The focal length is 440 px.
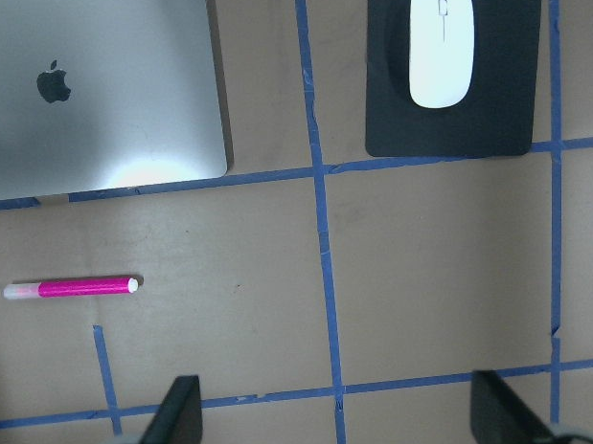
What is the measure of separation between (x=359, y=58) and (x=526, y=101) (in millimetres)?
169

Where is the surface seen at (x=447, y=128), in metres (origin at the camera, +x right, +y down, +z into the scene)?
(0.149, -0.092, 0.433)

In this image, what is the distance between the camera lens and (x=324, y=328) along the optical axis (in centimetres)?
47.1

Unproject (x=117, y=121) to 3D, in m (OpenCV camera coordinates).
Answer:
(-0.170, -0.096, 0.423)

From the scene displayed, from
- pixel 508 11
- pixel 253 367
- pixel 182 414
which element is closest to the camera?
pixel 182 414

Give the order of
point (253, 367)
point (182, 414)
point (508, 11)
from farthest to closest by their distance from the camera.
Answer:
1. point (253, 367)
2. point (508, 11)
3. point (182, 414)

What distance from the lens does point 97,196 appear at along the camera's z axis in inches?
17.48

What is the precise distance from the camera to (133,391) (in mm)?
482

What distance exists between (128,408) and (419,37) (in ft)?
1.583

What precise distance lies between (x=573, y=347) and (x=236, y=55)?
46.8 centimetres

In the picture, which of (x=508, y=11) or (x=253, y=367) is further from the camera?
(x=253, y=367)

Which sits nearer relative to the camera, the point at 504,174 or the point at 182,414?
the point at 182,414

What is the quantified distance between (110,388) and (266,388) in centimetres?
16.8

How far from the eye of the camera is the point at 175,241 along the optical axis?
452mm

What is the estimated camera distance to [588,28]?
1.368 feet

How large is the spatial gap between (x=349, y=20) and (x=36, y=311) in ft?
1.410

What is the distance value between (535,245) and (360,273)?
18.3 centimetres

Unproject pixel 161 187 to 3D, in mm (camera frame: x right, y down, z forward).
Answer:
(-134, -35, 443)

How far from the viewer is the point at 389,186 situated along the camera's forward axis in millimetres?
444

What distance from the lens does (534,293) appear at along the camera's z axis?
0.465m

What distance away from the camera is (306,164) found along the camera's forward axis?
0.439 metres

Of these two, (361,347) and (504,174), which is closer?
(504,174)

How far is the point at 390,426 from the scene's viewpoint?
1.616 ft
